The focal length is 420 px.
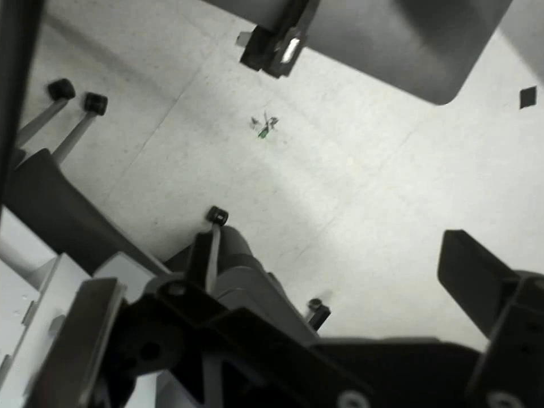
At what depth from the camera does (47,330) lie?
518 millimetres

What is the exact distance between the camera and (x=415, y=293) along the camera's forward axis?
1.524 m

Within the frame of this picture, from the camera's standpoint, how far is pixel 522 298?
10.7 cm

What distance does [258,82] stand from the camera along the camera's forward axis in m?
1.096

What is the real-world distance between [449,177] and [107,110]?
3.419ft

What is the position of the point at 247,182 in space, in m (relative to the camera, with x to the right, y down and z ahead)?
(-0.073, -0.062, 1.210)

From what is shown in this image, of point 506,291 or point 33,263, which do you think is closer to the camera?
point 506,291

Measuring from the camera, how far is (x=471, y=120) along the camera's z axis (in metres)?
1.281

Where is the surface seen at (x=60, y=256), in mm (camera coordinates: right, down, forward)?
(-335, 83, 645)

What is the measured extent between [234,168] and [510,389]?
1127mm

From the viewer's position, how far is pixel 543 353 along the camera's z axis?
3.24 inches

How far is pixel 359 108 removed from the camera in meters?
1.186

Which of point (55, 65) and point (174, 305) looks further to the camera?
point (55, 65)

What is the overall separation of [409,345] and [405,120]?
1225 millimetres

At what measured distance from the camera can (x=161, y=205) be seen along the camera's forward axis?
46.62 inches

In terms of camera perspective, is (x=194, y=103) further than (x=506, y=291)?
Yes

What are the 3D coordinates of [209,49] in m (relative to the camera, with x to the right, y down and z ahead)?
(-0.158, -0.387, 1.037)

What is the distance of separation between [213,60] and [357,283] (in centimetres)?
87.1

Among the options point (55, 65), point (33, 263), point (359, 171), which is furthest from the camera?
point (359, 171)

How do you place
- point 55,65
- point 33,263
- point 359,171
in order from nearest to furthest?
point 33,263 → point 55,65 → point 359,171

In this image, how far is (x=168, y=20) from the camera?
3.254 feet

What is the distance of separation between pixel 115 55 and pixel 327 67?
0.543 m

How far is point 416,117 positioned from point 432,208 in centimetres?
32.3
